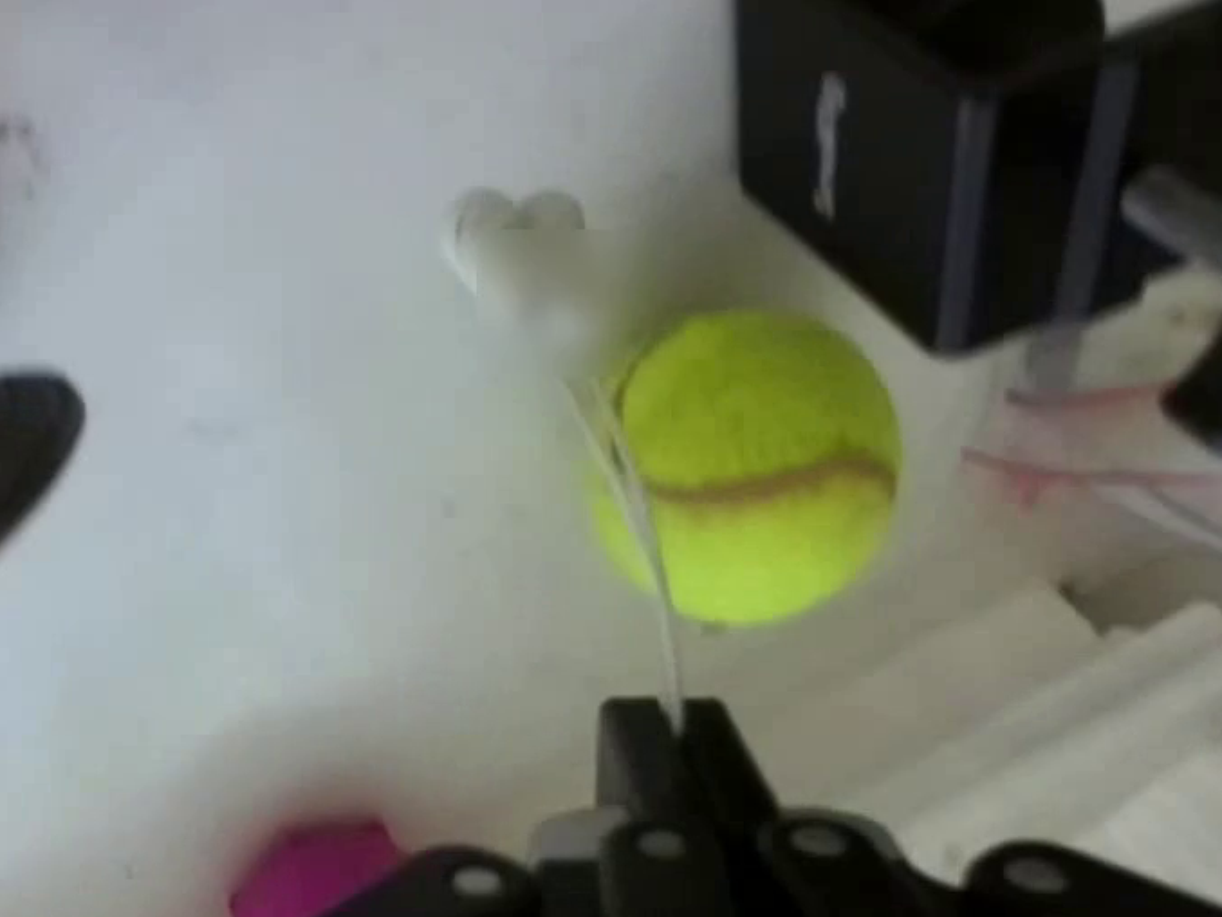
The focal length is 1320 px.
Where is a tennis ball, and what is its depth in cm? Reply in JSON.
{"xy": [751, 403], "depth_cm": 26.1}
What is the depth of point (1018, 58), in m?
0.22
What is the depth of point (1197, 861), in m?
0.34
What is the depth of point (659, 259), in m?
0.28
